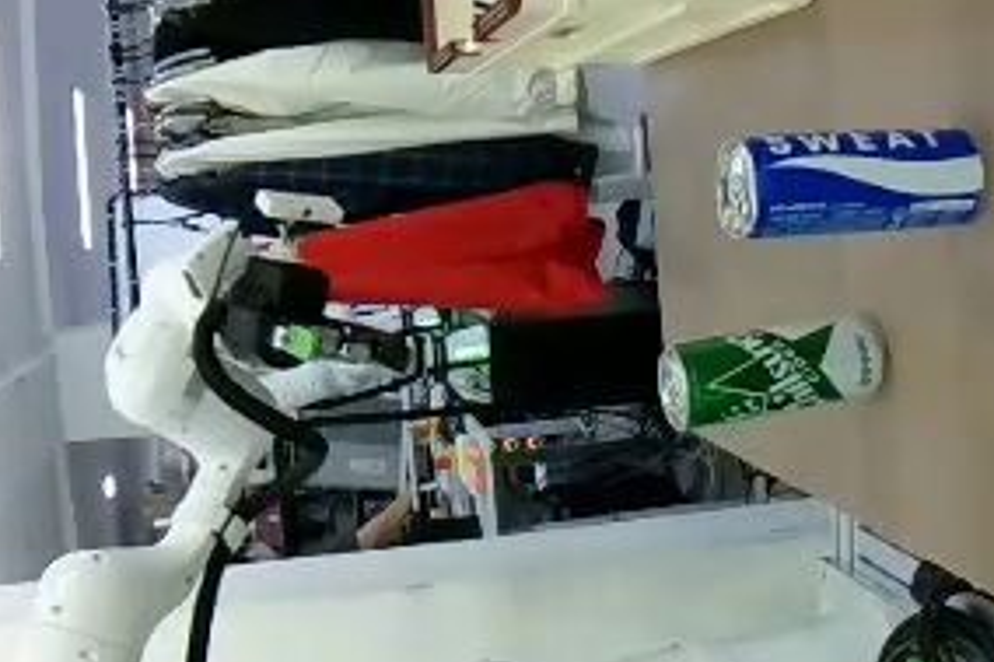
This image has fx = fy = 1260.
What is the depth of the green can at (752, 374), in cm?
77.7
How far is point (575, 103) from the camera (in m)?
2.093
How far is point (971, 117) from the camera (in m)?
0.629
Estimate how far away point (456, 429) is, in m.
3.448
